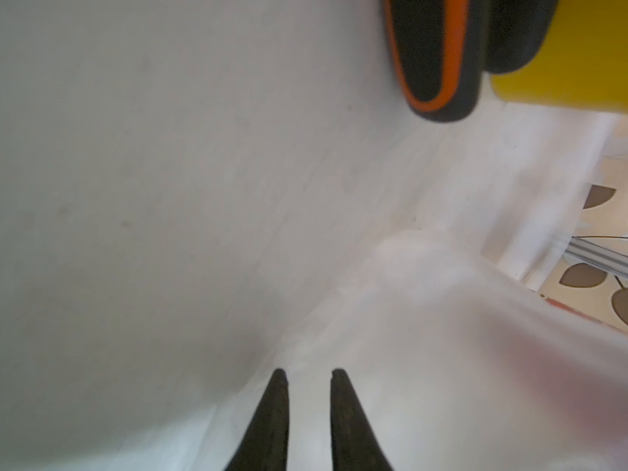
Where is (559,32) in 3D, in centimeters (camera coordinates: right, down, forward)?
(7.6, -5.9, 8.1)

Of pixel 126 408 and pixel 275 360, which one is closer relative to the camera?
pixel 126 408

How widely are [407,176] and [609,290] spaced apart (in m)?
0.825

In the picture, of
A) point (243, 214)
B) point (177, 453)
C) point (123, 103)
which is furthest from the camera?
point (177, 453)

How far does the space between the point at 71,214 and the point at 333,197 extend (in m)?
0.060

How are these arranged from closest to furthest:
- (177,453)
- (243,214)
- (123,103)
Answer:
(123,103), (243,214), (177,453)

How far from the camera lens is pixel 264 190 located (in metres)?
0.065

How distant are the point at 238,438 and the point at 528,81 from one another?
0.164 metres

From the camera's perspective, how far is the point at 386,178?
0.093 m

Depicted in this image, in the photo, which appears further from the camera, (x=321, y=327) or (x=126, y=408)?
(x=321, y=327)

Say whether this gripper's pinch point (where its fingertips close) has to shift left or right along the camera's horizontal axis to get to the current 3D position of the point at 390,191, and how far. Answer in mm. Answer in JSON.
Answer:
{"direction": "right", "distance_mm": 29}

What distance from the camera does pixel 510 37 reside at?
8.0 centimetres

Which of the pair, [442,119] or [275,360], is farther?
[275,360]

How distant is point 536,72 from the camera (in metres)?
0.094

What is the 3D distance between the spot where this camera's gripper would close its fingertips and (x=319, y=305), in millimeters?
26

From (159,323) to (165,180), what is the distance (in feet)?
0.109

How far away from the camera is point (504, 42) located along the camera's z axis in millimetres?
82

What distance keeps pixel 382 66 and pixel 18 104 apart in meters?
0.074

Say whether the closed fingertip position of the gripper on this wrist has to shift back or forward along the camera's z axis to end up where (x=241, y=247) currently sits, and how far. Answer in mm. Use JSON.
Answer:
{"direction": "back", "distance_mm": 27}

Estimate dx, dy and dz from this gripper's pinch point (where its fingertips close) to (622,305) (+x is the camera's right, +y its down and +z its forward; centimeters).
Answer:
(67.7, 9.3, 48.4)

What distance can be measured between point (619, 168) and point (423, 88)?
0.588 meters

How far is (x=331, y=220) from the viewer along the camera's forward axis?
0.278 ft

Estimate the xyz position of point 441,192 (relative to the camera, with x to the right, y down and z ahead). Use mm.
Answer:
(59, -19, 123)

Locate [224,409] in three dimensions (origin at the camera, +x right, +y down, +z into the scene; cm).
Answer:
(-3.0, 5.5, 8.8)

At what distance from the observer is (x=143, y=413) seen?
71mm

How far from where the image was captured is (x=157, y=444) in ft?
0.257

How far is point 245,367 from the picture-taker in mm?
88
